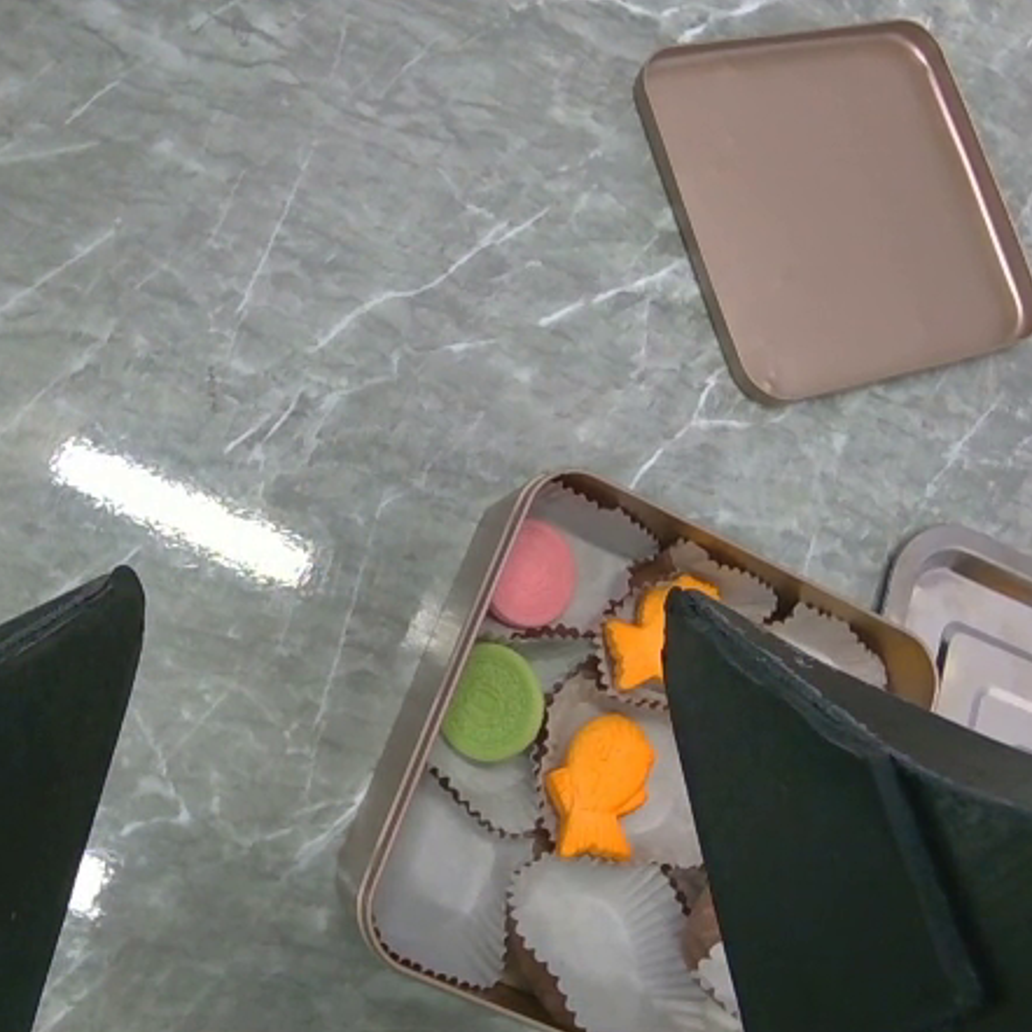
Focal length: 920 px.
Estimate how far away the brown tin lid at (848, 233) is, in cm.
48.3
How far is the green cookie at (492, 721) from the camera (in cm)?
34.3
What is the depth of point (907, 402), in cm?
44.7
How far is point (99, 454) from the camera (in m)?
0.354
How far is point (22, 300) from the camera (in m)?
0.358
